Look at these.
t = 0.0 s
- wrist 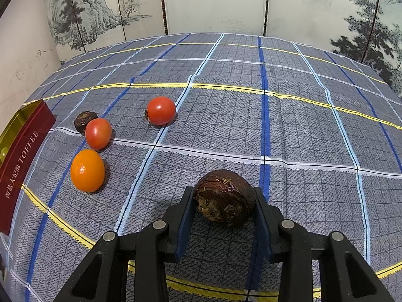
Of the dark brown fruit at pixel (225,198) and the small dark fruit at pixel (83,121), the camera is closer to the dark brown fruit.
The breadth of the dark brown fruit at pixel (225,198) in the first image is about four centimetres.
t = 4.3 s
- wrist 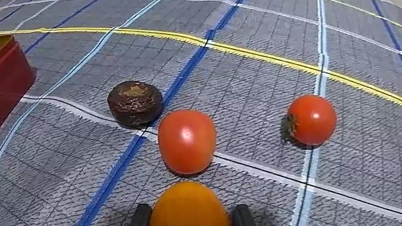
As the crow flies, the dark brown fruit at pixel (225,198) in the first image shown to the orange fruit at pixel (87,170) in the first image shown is eleven centimetres.
